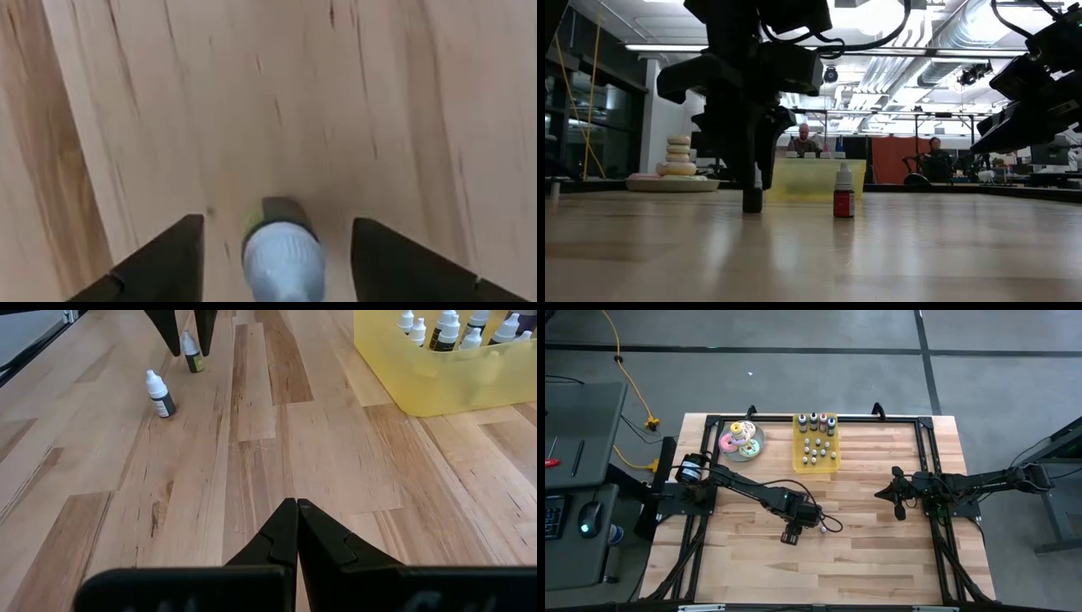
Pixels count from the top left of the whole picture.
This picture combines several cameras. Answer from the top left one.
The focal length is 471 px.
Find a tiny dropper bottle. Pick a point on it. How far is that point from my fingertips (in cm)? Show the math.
Where the fingertips would meet: at (287, 241), depth ~ 11.0 cm
Tiny dropper bottle: at (284, 274), depth ~ 9.3 cm
Ahead = object depth - fingertip depth = 9.3 - 11.0 = -1.7 cm
Right of the fingertips ~ -0.2 cm
Down from the fingertips ~ 0.3 cm
Distance = sqrt(ahead**2 + right**2 + down**2) = sqrt((-1.7)**2 + (-0.2)**2 + 0.3**2) = 1.7 cm
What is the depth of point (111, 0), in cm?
12.2
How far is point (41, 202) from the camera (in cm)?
13.0
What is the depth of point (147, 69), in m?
0.12
